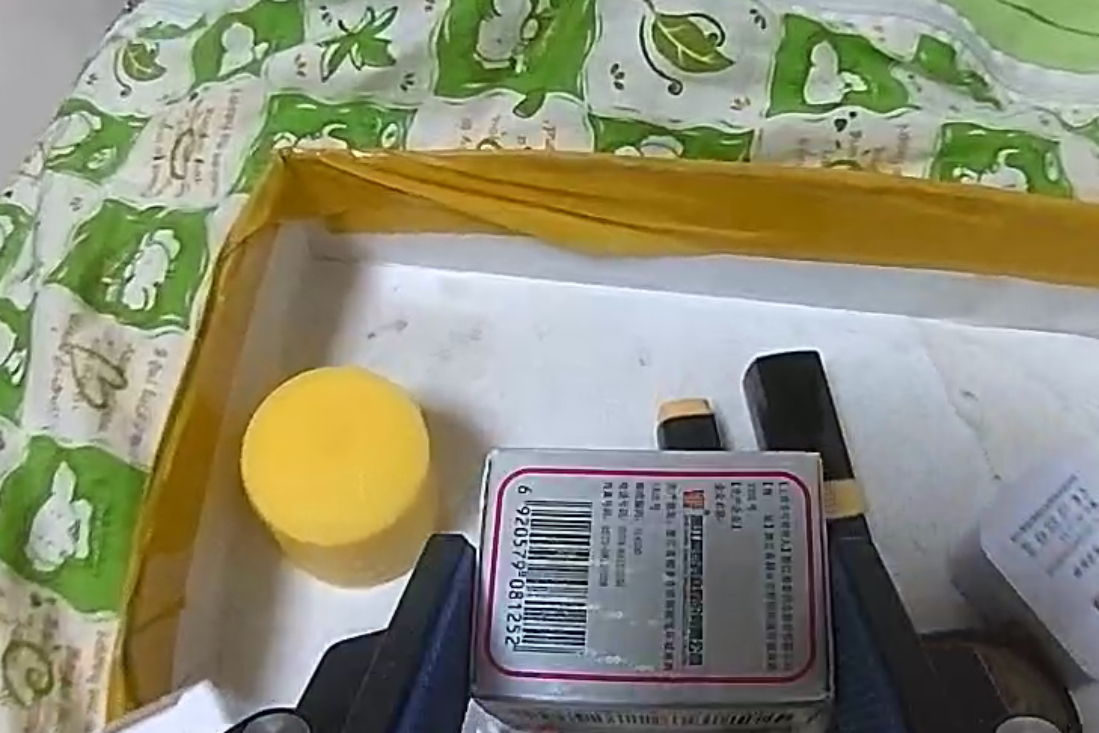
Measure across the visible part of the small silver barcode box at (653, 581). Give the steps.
True span ≈ 3.7 cm
Endpoints: (650, 731), (656, 450)
Span in the image = √((656 − 650)² + (731 − 450)²) = 281 px
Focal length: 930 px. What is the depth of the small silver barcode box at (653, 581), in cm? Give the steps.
Distance = focal length × true span / span in the image = 930 × 3.7 / 281 = 12.2 cm
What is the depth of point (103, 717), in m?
0.17
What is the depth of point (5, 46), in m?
0.99
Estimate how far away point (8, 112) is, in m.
0.92
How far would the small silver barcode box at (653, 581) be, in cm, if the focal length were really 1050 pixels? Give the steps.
Distance = focal length × true span / span in the image = 1050 × 3.7 / 281 = 13.8 cm
